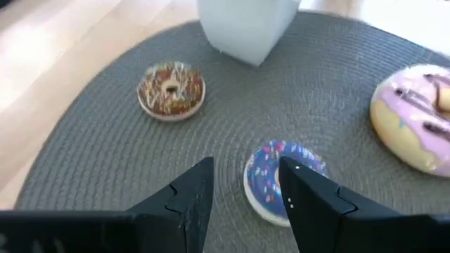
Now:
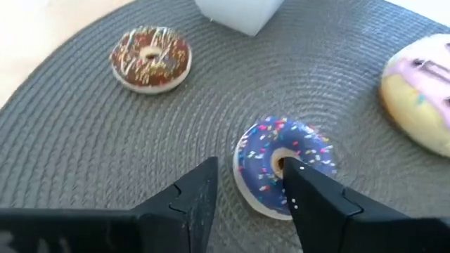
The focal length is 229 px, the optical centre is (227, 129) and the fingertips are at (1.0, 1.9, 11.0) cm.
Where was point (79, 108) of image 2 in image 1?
[112, 135]
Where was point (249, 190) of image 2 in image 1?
[257, 202]
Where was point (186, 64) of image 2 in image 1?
[201, 95]
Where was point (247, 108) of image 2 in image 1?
[254, 132]
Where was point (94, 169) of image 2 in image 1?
[127, 188]
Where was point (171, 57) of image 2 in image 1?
[189, 91]
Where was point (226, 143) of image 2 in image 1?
[237, 163]
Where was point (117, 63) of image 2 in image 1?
[144, 97]
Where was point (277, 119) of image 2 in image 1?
[278, 142]
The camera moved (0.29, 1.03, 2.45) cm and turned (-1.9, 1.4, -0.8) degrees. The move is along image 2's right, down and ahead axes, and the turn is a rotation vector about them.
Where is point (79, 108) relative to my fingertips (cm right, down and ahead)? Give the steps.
Same point in image 1: (112, 135)
Lens distortion: small
Without the rotation = (112, 135) rotated by (1.9, -1.4, 0.8) degrees = (105, 126)
Disparity in x = 105 - 79 = 26 px
Pixels from centre = 105 - 227 = -122 px
Depth = (focal length * move right - pixels from centre * move ahead) / disparity = (229 * 0.29 - (-122) * 2.45) / 26 = (66.41 - (-298.9)) / 26 = 365.31 / 26 = 14.1 cm
Right of the camera = (x - centre x) * depth / focal length = (79 - 227) * 14.1 / 229 = -9.1 cm
Down from the camera = (y - centre y) * depth / focal length = (108 - 129) * 14.1 / 229 = -1.3 cm
From the fingertips = (right, down, depth) - fingertips = (-9.1, -1.3, 14.1) - (1.0, 1.9, 11.0) = (-10.1, -3.2, 3.1) cm
Between the fingers? no
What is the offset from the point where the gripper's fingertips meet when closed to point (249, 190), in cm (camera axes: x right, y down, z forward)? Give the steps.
Same point in image 1: (257, 202)
Lens distortion: small
Without the rotation = (257, 202) rotated by (1.9, -1.4, 0.8) degrees = (250, 194)
Disparity in y = 194 - 190 = 4 px, too small to triangulate
Depth ≈ 10.9 cm
Right of the camera = (x - centre x) * depth / focal length = (249 - 227) * 10.9 / 229 = 1.0 cm
Down from the camera = (y - centre y) * depth / focal length = (190 - 129) * 10.9 / 229 = 2.9 cm
From the fingertips = (right, down, depth) - fingertips = (1.0, 2.9, 10.9) - (1.0, 1.9, 11.0) = (0.0, 1.0, -0.1) cm
Between the fingers? yes
